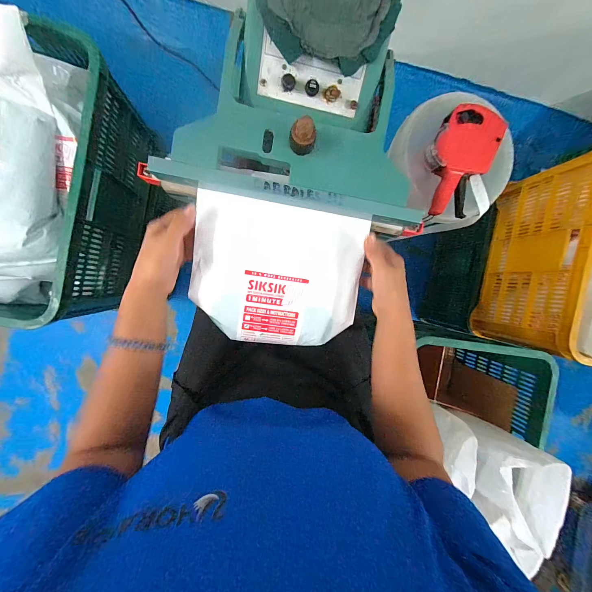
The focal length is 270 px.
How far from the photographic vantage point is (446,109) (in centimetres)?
54.4

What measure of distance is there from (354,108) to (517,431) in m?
0.780

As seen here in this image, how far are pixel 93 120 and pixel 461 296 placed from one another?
1082 millimetres

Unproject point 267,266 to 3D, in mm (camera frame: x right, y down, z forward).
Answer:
(-41, -43, 391)

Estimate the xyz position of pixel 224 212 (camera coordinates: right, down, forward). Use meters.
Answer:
(-0.100, -0.116, 0.374)

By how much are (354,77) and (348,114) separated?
1.58 inches

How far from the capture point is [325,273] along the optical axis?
1.332 feet

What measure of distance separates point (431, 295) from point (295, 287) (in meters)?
0.836

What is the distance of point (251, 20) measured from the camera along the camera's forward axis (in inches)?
12.43

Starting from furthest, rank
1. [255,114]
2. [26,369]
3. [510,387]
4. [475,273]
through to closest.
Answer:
[26,369] → [475,273] → [510,387] → [255,114]

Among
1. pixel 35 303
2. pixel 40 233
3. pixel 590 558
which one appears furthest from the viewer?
pixel 590 558

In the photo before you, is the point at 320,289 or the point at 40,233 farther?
the point at 40,233

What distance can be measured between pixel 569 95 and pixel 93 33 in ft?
5.566

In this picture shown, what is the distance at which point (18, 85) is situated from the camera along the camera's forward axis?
0.437 m

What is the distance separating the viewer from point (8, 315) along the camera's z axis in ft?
1.694

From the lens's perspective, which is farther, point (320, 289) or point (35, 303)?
point (35, 303)

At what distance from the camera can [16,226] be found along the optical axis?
0.456m

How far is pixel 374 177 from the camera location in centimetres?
35.6

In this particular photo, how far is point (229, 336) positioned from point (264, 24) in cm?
39.7

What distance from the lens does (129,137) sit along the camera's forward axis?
59.2 centimetres

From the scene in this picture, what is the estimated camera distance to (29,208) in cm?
45.5

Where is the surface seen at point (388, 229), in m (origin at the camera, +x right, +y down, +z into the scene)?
(0.142, -0.103, 0.413)
